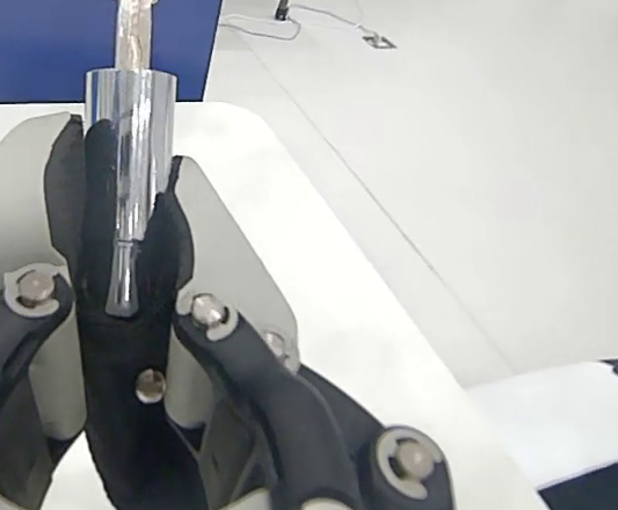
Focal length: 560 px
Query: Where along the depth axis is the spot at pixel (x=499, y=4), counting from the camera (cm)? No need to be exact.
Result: About 360 cm
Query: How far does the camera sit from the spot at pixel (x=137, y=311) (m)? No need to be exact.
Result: About 0.10 m
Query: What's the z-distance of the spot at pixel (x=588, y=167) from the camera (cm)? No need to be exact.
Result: About 224 cm
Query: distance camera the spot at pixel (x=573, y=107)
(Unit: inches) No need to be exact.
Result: About 104 in
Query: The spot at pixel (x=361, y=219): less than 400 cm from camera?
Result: Yes
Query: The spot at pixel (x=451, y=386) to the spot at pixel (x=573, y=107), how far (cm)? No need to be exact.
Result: About 253 cm
